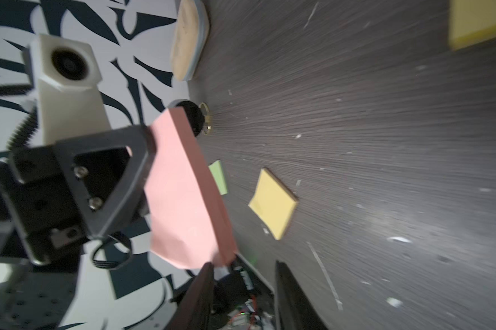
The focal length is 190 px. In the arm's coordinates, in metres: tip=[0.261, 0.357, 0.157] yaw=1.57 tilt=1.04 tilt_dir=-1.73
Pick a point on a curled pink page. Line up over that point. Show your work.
Curled pink page: at (193, 239)
Where the gripper would land: (388, 198)
Gap right in the picture ≈ -0.021 m
Gap up in the picture ≈ 0.011 m (measured in the arm's xy plane; from this camera angle, the point appears below the landing spot)
Picture right, in the arm's axes = (cos(yaw), sin(yaw)) = (cos(1.57), sin(1.57)) = (0.001, 1.000)
Picture up, in the arm's axes = (-sin(yaw), cos(yaw)) = (-1.000, 0.001)
Move = gap right * picture right + gap up * picture up = -0.021 * (0.001, 1.000) + 0.011 * (-1.000, 0.001) = (-0.011, -0.021) m
Goal = tip + move = (0.261, 0.357) + (-0.011, -0.021) = (0.250, 0.336) m
Length of the move = sqrt((-0.011)^2 + (-0.021)^2) = 0.024 m
Lined up to begin with (within 0.02 m)? 0.024 >= 0.02, so no
